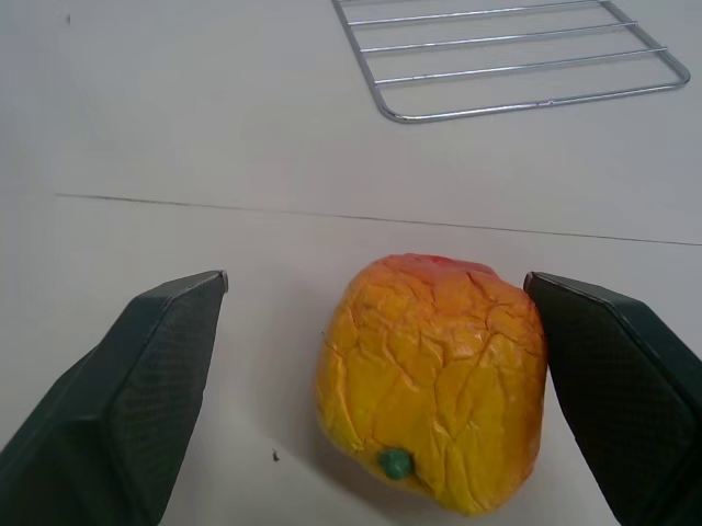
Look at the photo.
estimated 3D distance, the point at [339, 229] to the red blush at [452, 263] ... 7cm.
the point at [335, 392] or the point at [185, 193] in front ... The point at [335, 392].
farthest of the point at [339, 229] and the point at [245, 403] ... The point at [339, 229].
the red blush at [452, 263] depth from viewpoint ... 10cm.
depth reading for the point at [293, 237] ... 16cm.
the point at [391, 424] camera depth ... 8cm.
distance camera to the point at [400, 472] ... 8cm.
